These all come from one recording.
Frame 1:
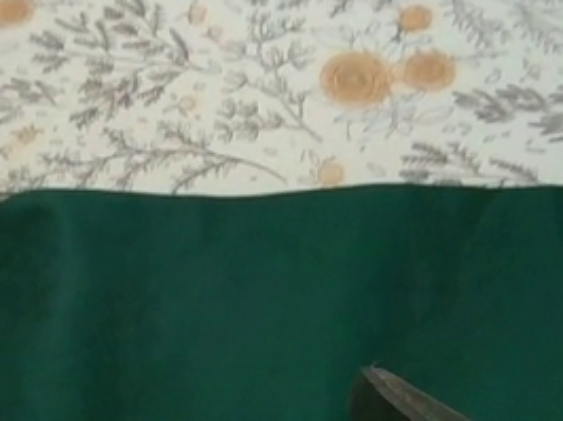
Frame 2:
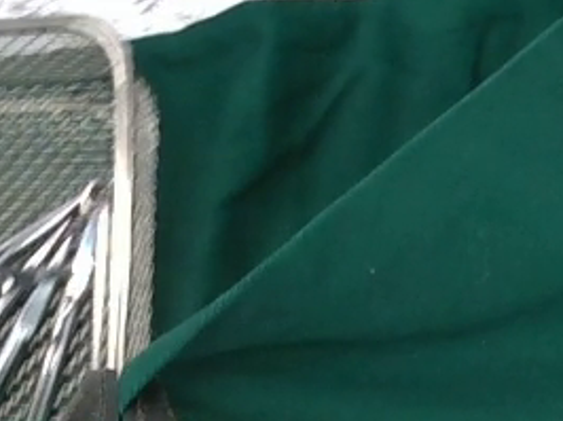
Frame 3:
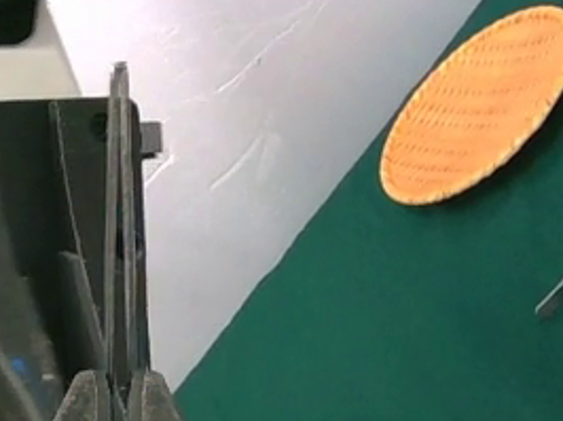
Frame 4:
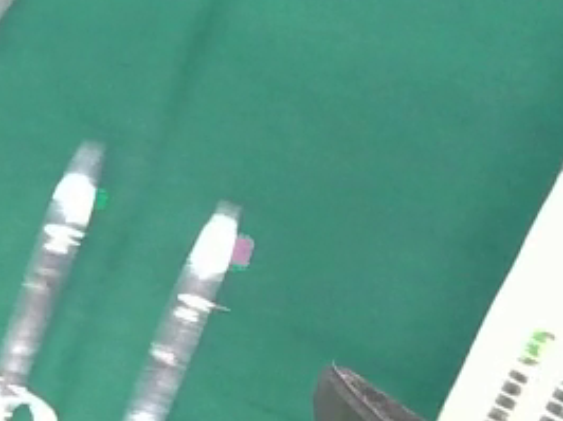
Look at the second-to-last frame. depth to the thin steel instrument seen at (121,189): 20.4 centimetres
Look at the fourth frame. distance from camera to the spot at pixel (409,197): 31.8 centimetres
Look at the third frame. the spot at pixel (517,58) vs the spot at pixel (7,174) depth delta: 48.0 centimetres
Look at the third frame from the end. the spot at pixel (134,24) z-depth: 41.1 centimetres
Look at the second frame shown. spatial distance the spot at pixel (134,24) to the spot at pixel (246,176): 9.8 centimetres
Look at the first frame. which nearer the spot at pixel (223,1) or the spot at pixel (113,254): the spot at pixel (113,254)
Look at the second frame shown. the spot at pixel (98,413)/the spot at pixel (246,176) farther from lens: the spot at pixel (246,176)
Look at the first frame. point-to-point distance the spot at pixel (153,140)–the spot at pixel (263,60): 8.3 centimetres
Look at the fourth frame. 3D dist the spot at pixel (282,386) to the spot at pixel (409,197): 8.4 centimetres
